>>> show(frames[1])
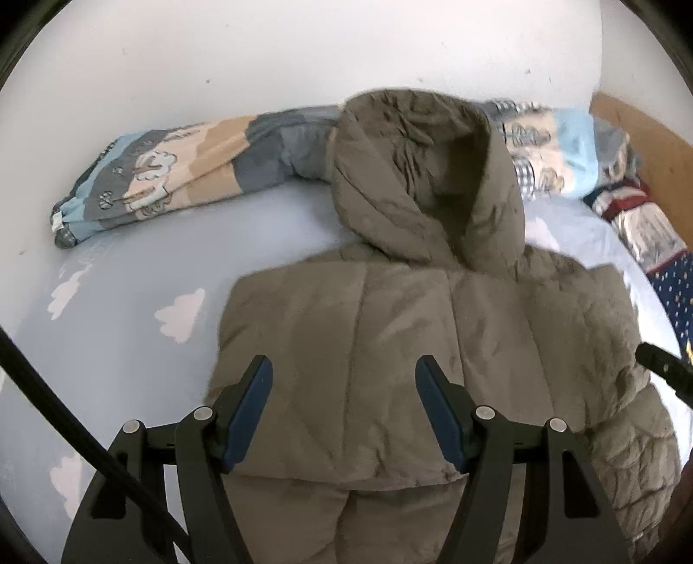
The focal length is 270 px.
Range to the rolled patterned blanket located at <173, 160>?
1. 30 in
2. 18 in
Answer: 2
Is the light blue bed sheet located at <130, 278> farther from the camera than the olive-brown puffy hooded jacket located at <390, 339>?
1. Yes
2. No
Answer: 1
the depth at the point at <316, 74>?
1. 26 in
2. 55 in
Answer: 1
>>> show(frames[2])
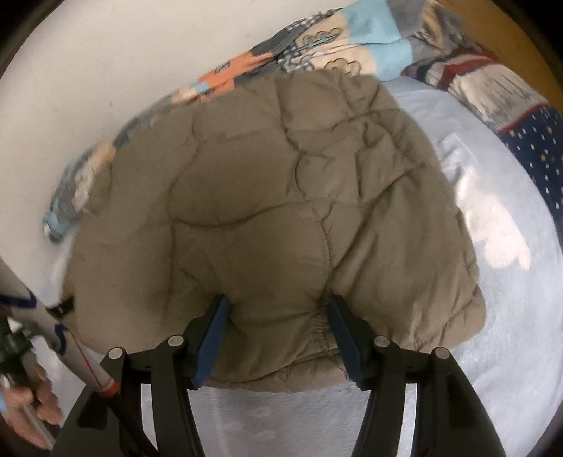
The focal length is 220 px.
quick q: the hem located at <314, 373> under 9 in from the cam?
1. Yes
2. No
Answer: 1
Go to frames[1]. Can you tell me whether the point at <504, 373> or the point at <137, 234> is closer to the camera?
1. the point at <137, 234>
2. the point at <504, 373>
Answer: 2
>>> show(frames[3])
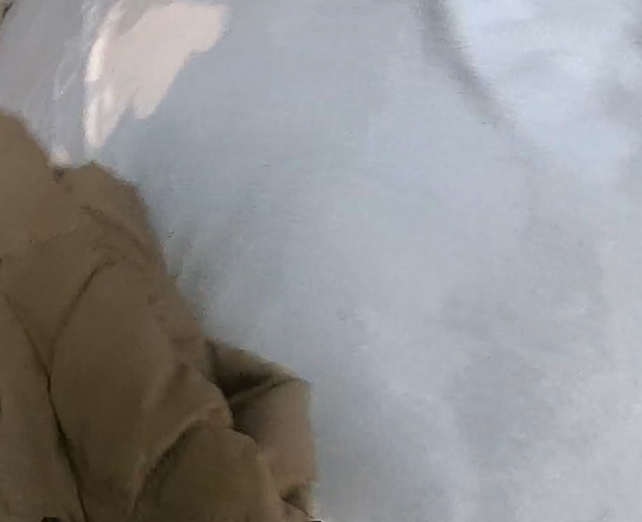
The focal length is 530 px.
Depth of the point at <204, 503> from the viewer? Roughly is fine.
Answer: 4 in
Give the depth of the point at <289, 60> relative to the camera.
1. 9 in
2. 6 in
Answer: 1
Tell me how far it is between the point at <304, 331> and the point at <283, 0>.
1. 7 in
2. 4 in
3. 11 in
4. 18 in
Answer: 1
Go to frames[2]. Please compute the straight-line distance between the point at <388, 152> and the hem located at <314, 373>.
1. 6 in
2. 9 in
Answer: 1
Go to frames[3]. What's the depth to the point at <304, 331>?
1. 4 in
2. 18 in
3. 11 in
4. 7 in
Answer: 4
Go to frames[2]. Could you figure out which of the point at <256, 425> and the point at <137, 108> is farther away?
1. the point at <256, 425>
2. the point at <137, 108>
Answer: 2
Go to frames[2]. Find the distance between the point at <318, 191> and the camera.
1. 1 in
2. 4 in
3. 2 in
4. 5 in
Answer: 4
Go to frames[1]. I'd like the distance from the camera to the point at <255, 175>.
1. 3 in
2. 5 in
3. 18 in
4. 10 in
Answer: 3
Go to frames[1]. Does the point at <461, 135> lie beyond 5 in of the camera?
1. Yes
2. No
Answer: 1
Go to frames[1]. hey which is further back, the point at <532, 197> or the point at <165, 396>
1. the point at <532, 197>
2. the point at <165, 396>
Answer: 1
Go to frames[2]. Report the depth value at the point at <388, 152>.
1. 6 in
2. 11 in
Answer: 1
